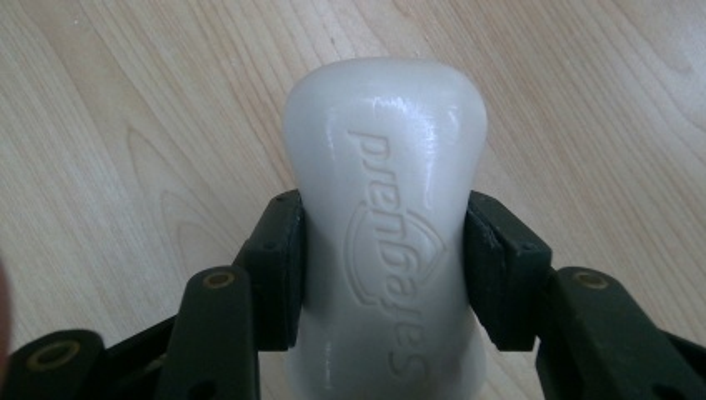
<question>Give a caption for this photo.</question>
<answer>A black gripper holds a smooth white object with raised lettering above a light wooden surface.</answer>
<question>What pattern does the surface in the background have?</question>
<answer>Light wood grain</answer>
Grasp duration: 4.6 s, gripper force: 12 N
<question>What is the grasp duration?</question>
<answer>The grasp duration is 4.6 s.</answer>
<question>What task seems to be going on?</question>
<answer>Gripping a white object</answer>
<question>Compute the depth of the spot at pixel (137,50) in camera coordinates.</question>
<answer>0.156 m</answer>
